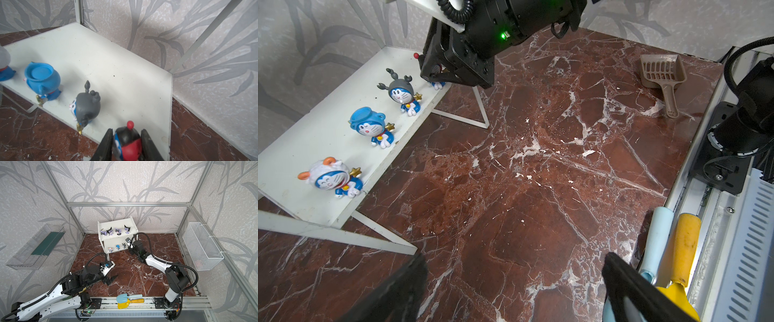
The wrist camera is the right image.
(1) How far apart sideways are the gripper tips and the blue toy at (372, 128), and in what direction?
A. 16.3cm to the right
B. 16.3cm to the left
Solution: B.
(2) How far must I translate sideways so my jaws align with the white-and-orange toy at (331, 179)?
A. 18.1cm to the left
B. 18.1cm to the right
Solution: A.
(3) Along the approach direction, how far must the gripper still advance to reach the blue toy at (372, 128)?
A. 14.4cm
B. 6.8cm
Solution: A.
